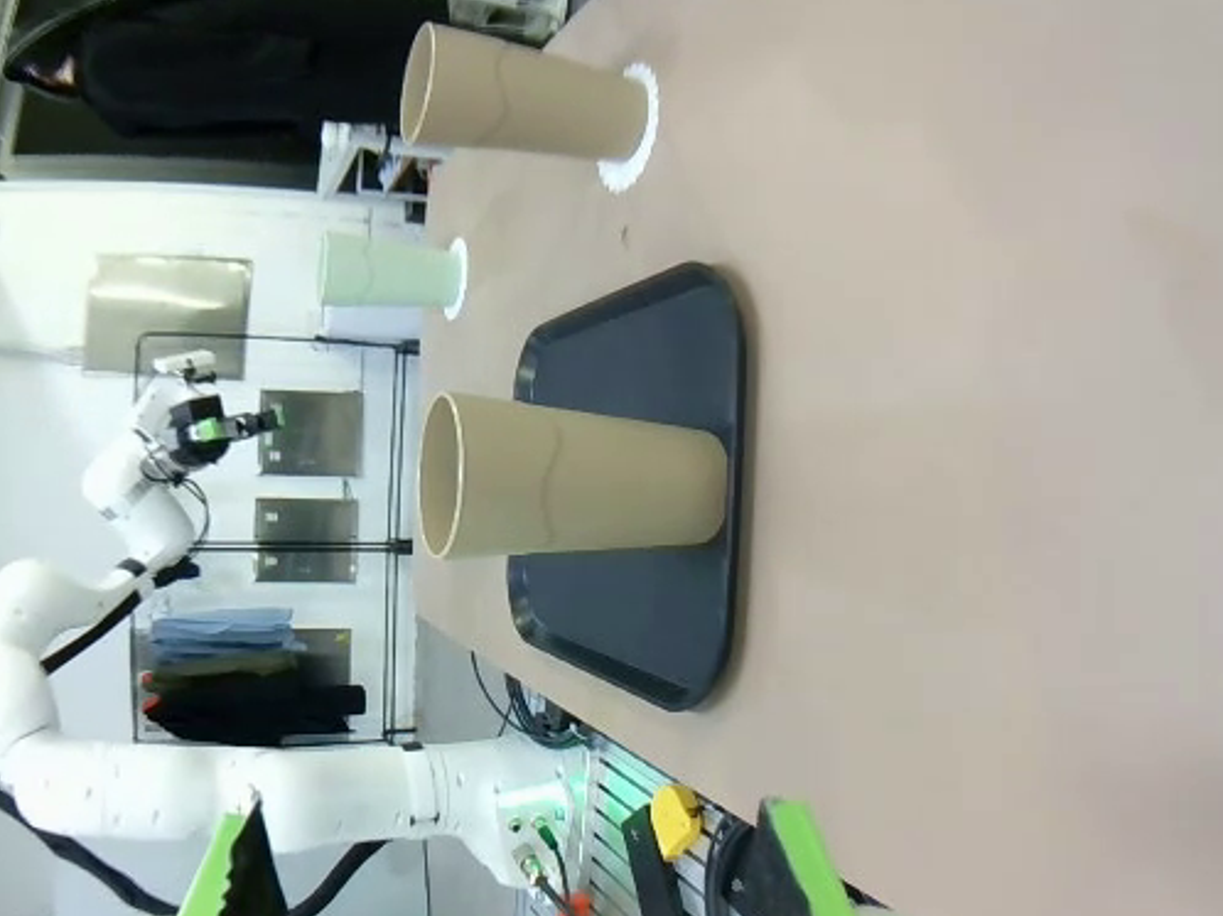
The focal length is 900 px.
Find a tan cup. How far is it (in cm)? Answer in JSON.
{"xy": [521, 480], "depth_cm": 42.8}
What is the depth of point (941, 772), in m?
0.330
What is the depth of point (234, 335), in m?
4.208
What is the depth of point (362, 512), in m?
4.421
